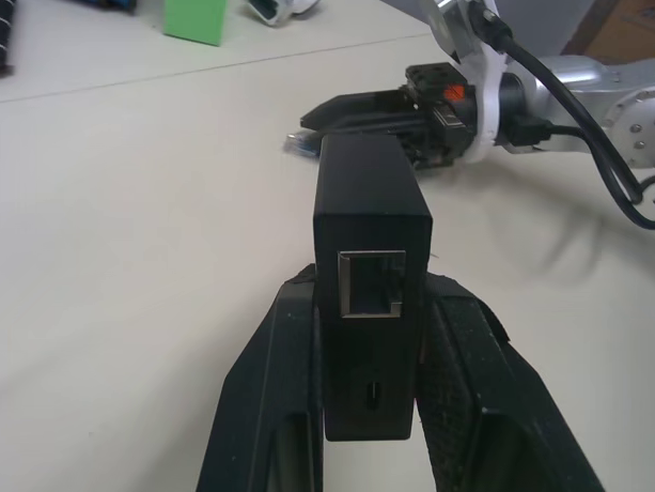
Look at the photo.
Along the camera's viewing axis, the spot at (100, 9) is 13.1 inches out.
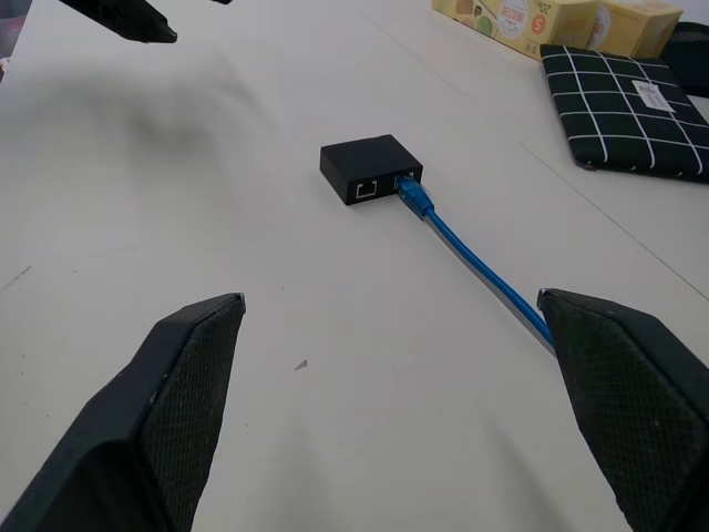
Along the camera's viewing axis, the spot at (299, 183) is 11.4 inches out.
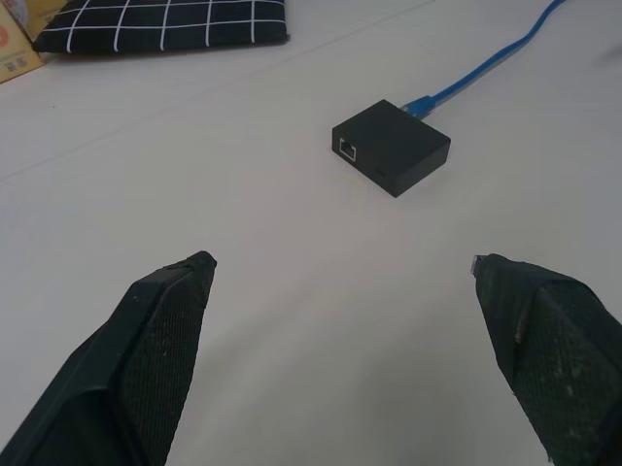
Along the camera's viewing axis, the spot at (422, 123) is 9.2 inches out.
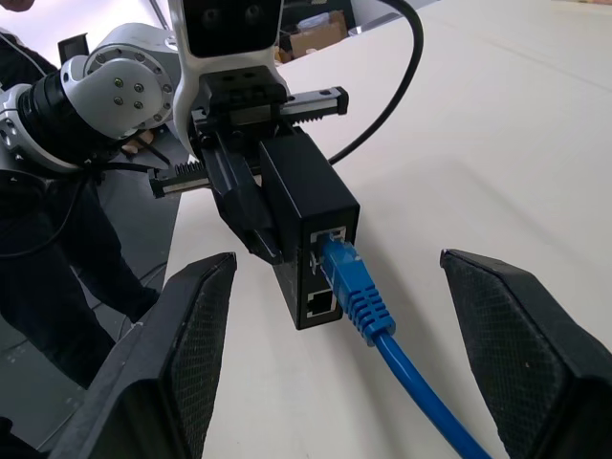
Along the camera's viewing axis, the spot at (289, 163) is 5.1 inches out.
